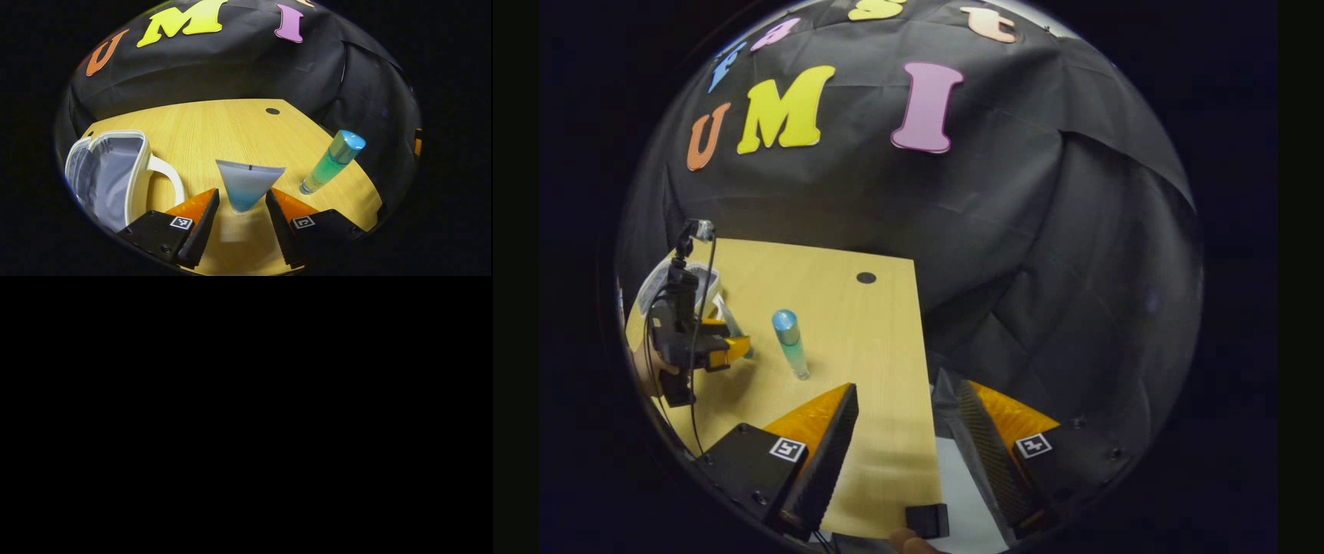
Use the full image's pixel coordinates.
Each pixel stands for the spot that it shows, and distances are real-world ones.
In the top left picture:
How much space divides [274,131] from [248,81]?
0.27m

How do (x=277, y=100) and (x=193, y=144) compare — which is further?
(x=277, y=100)

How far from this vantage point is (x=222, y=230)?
0.13 meters

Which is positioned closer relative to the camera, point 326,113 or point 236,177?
point 236,177

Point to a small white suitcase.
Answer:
[111, 172]

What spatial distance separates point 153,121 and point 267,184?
0.41m

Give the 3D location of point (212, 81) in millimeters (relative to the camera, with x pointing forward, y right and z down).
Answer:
(398, -123, -247)

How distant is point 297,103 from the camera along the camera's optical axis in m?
0.58

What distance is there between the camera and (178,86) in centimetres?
36.8

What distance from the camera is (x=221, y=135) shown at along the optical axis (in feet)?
0.96

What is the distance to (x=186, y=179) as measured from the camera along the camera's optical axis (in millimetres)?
193

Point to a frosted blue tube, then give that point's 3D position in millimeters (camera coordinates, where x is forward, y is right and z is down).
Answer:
[249,180], at (82, 3, 33)

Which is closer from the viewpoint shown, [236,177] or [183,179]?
[236,177]

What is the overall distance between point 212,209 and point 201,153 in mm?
161

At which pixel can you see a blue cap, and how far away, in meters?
[345,146], 0.105 meters

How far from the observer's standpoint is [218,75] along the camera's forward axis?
0.39m

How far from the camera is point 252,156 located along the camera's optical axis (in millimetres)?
251

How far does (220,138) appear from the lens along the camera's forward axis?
0.29 metres

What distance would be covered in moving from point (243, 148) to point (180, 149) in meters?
0.14

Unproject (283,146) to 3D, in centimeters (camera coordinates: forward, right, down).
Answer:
(28.5, 9.5, 1.9)
